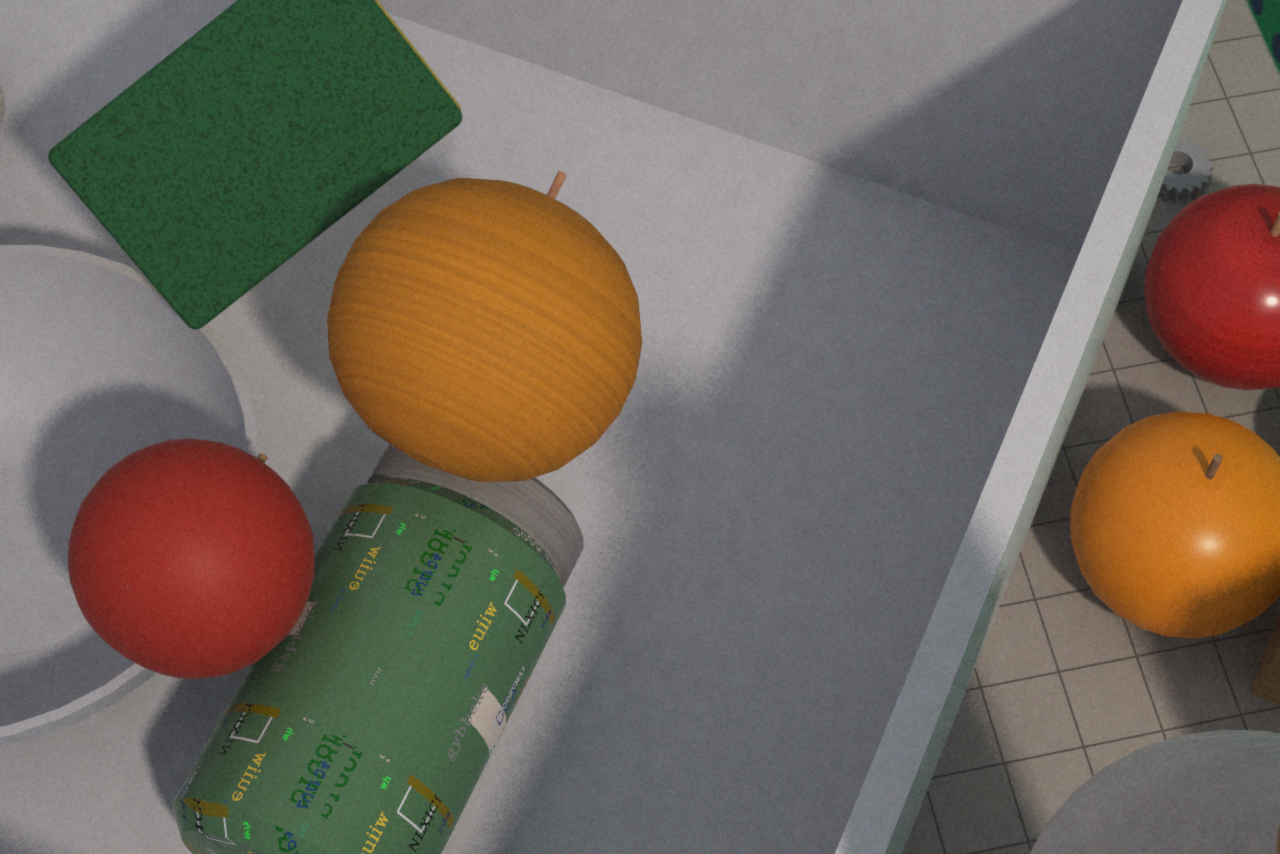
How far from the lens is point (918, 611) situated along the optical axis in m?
0.637

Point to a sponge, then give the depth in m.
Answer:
[253,143], 0.592 m

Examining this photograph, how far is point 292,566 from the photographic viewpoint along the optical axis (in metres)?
0.539

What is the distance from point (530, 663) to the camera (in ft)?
1.918

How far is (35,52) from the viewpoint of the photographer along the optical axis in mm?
744

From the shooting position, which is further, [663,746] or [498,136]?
[498,136]

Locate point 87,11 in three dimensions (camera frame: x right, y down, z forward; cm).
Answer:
(-19.6, -14.7, 75.3)

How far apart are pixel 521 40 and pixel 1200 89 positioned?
0.236 meters

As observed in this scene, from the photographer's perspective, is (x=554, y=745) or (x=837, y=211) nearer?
(x=554, y=745)

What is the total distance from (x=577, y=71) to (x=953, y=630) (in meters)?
0.337

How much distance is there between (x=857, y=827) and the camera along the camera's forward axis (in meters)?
0.432

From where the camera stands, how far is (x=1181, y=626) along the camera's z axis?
60.5 centimetres

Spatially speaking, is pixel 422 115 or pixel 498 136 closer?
pixel 422 115

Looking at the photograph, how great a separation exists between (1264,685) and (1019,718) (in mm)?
71

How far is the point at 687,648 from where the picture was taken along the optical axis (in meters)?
0.632

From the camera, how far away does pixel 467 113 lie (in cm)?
73.0

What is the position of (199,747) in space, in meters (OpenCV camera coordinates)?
(-0.128, 0.093, 0.618)

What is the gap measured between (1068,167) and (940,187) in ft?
0.164
